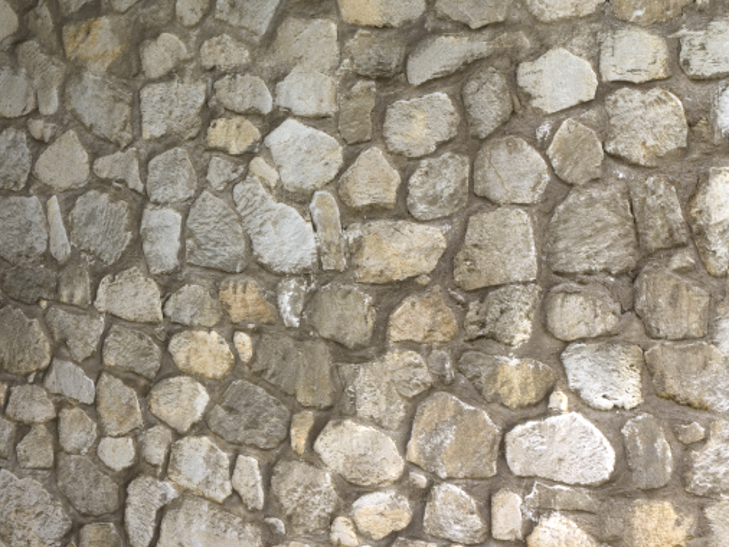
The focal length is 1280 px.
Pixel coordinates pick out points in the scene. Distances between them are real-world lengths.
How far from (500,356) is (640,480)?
34 cm

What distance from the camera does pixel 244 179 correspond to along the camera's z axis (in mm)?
2769

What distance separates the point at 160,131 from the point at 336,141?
481 mm

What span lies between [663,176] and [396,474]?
32.3 inches

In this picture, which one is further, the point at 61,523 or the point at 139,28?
the point at 61,523

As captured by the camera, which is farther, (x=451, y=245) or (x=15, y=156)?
(x=15, y=156)

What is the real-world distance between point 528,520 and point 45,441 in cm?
133

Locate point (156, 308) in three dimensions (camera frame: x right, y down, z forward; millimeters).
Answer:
(-486, 82, 2945)

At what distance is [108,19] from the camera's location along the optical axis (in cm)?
292

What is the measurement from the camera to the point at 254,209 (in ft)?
9.08

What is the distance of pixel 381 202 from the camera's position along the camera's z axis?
260cm

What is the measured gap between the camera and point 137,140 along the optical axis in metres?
2.92

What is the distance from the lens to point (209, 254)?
285 cm

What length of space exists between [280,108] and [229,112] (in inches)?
5.5

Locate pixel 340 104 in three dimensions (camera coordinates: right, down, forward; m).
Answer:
(-0.05, -0.35, 2.62)

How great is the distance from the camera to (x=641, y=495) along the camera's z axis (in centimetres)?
237

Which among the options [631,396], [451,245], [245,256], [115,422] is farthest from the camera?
[115,422]

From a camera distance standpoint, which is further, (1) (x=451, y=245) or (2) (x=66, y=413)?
(2) (x=66, y=413)

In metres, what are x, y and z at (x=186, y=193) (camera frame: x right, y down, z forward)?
(-0.40, -0.18, 2.86)

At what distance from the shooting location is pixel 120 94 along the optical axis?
2935 mm

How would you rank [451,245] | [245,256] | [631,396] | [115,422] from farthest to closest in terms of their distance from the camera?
[115,422], [245,256], [451,245], [631,396]

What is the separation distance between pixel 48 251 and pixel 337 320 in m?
0.87

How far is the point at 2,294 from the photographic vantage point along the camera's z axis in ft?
10.6
